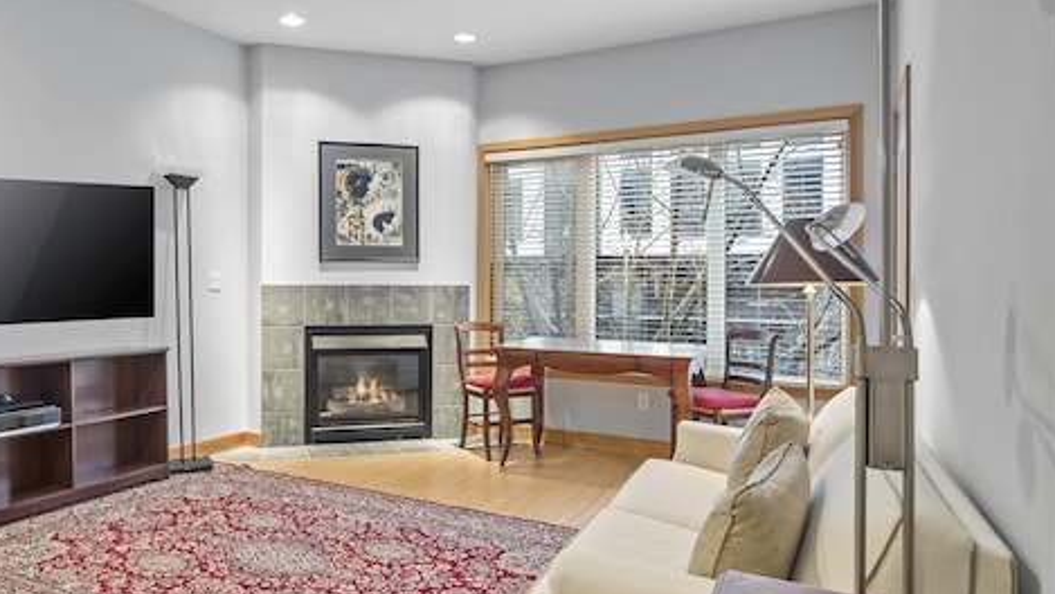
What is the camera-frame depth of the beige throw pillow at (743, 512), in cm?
164.7
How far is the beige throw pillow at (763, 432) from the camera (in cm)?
243.4
